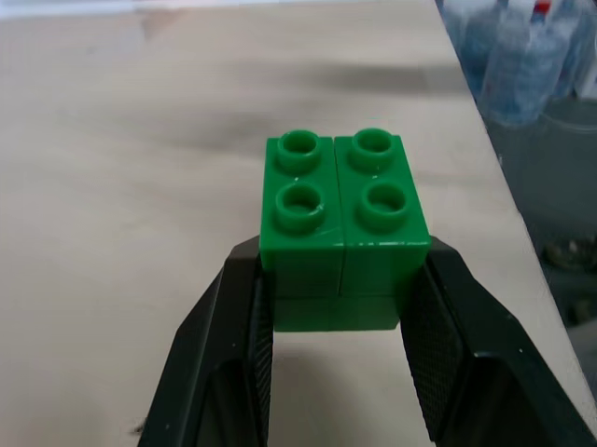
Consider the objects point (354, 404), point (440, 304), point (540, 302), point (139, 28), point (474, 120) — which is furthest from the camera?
point (139, 28)

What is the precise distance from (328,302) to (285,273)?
0.014 meters

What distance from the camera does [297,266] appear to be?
0.246ft

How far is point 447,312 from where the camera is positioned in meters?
0.065

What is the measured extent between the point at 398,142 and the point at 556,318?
0.110 metres

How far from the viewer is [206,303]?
0.071m

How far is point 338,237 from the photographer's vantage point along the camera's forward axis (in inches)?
2.82

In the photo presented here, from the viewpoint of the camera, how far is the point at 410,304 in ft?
0.270

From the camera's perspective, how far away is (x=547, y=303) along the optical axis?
146 mm

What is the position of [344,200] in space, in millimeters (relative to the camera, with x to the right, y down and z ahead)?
(10, -5, 77)

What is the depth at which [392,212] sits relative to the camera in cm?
7.0

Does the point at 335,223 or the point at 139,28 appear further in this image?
the point at 139,28

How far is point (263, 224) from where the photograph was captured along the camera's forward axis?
7.4cm

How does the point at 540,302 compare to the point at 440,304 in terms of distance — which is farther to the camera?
the point at 540,302

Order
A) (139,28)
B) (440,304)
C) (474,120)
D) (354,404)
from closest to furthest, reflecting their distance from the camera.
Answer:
(440,304)
(354,404)
(474,120)
(139,28)

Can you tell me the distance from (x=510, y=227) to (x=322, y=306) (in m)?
0.135

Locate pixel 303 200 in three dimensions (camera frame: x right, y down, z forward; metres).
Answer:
(0.001, -0.005, 0.076)

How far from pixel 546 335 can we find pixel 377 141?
0.109 meters

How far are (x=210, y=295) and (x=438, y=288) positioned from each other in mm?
45

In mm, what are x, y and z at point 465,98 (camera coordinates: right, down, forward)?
(126, -95, 275)

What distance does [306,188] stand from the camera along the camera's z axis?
0.075 meters

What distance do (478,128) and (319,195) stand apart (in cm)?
21.3

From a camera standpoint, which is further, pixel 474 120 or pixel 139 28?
pixel 139 28
